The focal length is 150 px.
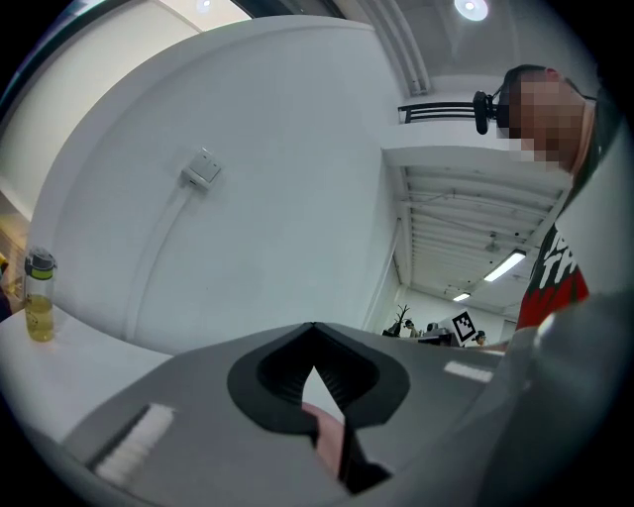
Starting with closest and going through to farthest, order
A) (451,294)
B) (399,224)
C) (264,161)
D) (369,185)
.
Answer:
(264,161), (369,185), (399,224), (451,294)

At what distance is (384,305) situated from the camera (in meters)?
3.56

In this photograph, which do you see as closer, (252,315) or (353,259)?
(252,315)

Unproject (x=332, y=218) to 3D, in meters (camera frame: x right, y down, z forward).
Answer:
(0.093, -0.175, 0.778)

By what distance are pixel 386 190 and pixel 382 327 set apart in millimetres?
4322

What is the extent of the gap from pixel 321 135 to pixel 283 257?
58.8cm

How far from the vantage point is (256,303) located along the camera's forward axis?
1.720ft

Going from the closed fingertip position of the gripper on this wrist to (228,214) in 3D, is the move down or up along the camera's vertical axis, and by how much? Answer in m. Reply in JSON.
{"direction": "up", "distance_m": 0.162}

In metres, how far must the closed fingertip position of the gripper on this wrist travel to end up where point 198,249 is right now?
0.41

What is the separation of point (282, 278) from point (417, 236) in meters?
2.85

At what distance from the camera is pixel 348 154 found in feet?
2.55

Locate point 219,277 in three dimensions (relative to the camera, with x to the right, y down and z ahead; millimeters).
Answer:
(-291, 82, 409)

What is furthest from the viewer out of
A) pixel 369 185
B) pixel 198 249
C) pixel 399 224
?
pixel 399 224

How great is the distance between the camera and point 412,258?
3431 mm

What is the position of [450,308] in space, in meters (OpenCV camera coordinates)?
(4.725, 2.005, 3.967)

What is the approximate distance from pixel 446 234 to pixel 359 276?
2.02 m

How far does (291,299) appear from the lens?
0.66 meters

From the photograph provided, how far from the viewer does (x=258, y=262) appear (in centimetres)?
50.4

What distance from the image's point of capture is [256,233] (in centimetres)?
47.7

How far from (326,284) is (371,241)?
2.254ft

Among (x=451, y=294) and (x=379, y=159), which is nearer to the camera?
(x=379, y=159)

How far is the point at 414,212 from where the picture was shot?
2.00 meters

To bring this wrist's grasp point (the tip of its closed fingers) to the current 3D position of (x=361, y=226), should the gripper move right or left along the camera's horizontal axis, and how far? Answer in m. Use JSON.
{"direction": "right", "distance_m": 0.333}

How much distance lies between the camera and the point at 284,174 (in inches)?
20.06

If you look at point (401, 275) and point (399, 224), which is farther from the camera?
point (401, 275)

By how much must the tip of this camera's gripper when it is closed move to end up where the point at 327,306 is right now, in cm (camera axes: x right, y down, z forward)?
(7.3, 30.3, 81.3)

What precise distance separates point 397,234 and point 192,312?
230.3 cm
